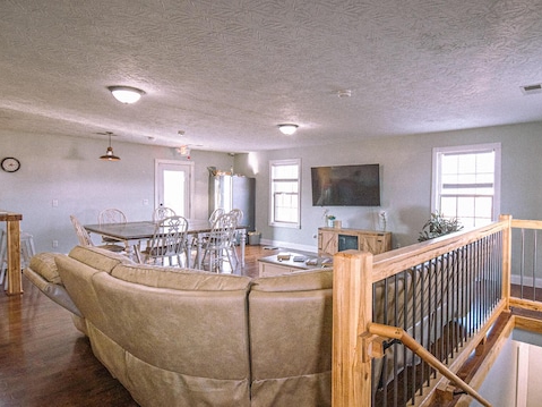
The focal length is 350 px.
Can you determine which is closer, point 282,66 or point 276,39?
point 276,39

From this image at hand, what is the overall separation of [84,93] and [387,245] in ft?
16.3

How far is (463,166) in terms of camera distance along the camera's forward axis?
535 cm

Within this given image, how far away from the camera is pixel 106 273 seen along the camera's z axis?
2.17 metres

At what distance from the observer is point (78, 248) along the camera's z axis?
2773mm

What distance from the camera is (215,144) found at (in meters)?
7.49

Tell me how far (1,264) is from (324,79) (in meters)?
5.53

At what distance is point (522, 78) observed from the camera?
2.83 m

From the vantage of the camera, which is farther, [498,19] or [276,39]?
[276,39]

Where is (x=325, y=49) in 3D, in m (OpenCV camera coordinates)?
(0.38, -1.07, 2.42)

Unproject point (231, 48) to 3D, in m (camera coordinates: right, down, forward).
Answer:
(-0.27, -1.08, 2.49)

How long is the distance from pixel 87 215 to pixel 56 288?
476 centimetres

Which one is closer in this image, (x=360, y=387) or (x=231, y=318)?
(x=360, y=387)

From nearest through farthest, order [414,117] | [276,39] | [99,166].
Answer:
1. [276,39]
2. [414,117]
3. [99,166]

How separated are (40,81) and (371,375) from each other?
370 cm

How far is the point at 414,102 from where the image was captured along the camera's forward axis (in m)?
3.71

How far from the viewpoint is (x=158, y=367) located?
79.3 inches

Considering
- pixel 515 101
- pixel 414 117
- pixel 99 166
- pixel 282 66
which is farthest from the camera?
pixel 99 166

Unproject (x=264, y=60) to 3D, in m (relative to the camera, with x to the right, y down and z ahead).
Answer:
(-0.04, -1.08, 2.69)

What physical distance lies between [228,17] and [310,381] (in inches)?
79.8

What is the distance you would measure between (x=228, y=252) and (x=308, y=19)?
4.36 metres

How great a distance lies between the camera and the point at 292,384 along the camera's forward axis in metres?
1.77

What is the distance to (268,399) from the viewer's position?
1786 mm
